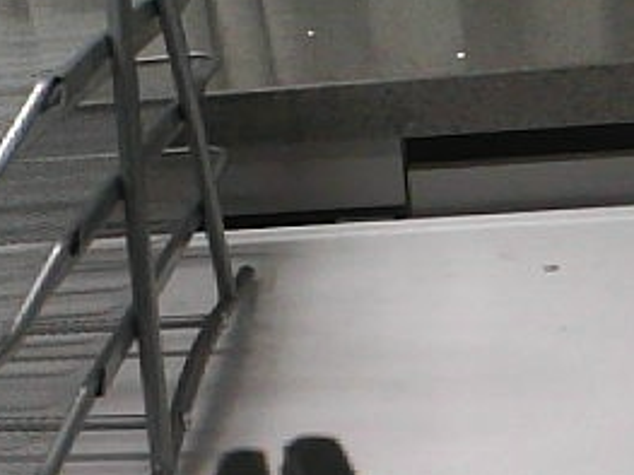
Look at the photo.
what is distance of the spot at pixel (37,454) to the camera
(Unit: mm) approx. 532 millimetres
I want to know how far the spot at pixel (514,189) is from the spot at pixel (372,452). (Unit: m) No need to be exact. approx. 0.29 metres
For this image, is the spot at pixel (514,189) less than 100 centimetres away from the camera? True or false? true
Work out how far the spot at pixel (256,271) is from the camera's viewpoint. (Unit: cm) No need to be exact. approx. 71 centimetres
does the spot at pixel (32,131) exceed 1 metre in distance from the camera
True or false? false
